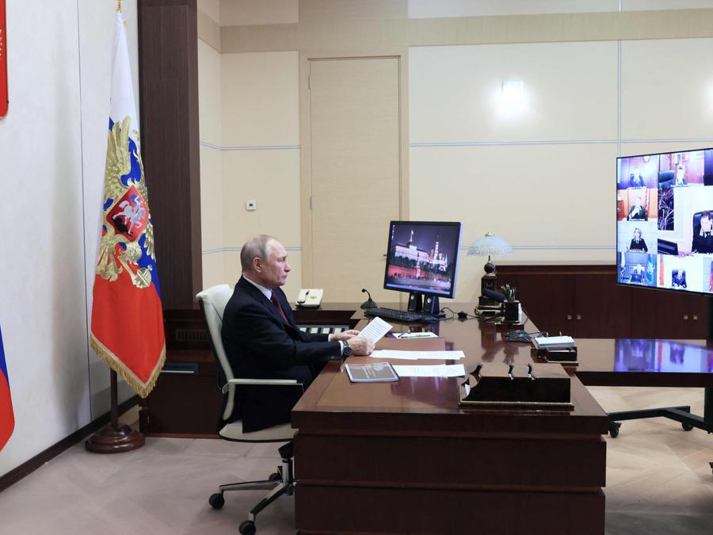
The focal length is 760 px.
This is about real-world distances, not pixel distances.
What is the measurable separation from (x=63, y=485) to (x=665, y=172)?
10.8ft

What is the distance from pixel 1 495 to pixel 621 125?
17.4 ft

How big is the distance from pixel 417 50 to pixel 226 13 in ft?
5.54

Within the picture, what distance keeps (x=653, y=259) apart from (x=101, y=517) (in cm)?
285

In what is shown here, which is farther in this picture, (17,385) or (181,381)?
(181,381)

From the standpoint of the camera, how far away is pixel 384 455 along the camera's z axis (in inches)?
87.7

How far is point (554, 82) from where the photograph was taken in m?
6.38

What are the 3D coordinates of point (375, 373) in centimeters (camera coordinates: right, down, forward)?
(7, 38, 272)

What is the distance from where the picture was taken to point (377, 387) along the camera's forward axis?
8.36 ft

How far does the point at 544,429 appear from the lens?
7.08 feet

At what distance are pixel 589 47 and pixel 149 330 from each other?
4.34m

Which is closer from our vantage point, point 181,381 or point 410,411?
point 410,411

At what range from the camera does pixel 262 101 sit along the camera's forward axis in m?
6.63

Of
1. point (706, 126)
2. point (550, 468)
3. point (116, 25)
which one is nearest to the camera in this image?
point (550, 468)

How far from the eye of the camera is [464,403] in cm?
225

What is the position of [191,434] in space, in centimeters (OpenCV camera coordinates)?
(-98, 99, 449)

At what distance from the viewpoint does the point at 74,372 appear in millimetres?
4323

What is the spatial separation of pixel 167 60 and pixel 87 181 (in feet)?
3.50

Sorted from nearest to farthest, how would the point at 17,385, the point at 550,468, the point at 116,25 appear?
the point at 550,468 → the point at 17,385 → the point at 116,25

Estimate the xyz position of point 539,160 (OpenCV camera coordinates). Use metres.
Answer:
(1.55, -0.91, 6.46)

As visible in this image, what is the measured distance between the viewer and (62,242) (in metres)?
4.17

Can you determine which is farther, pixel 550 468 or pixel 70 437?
pixel 70 437

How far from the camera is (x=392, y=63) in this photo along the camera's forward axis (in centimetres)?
651
